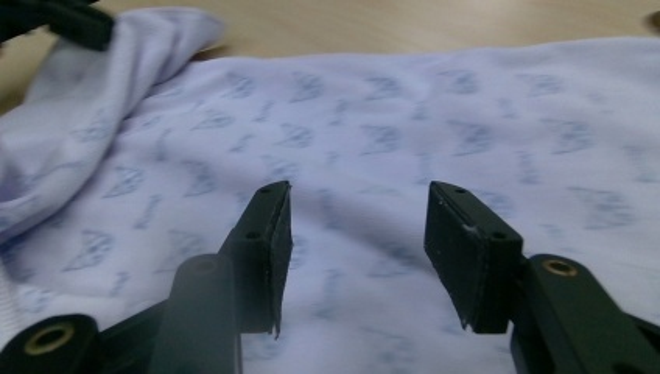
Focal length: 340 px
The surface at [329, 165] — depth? 22.9cm
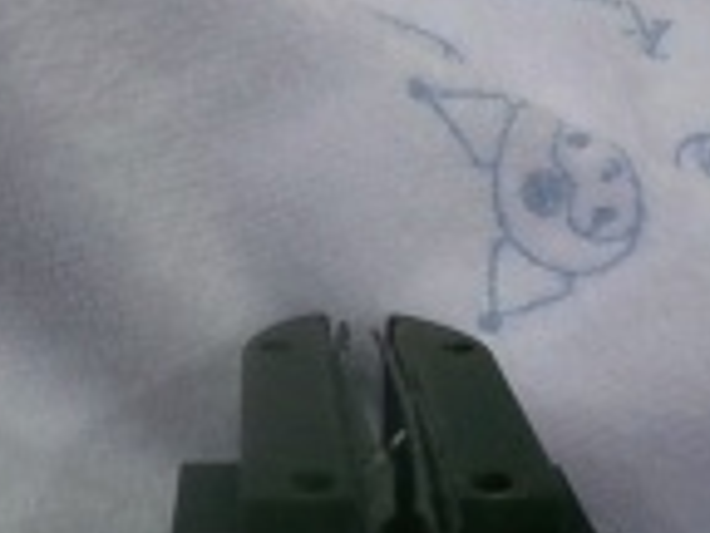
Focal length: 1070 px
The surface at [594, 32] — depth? 16.4cm
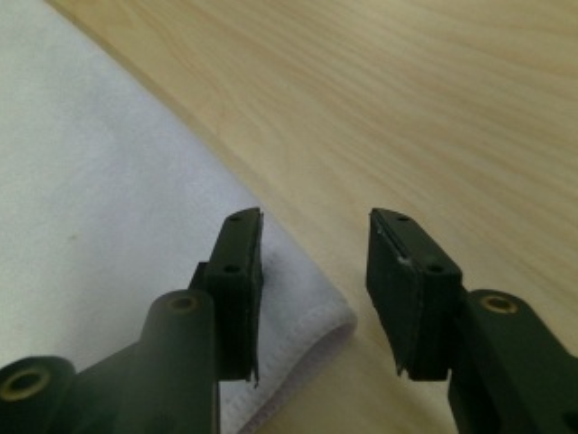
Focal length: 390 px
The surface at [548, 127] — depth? 14.8cm
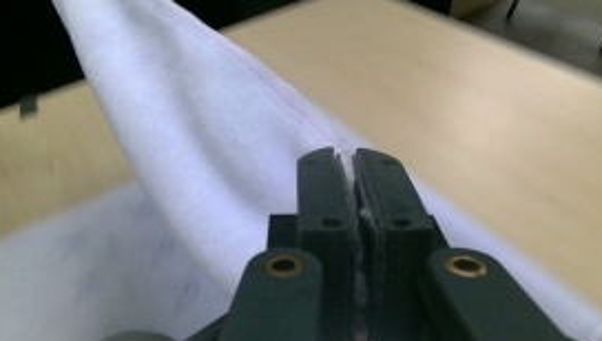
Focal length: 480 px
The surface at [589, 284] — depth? 33.3cm
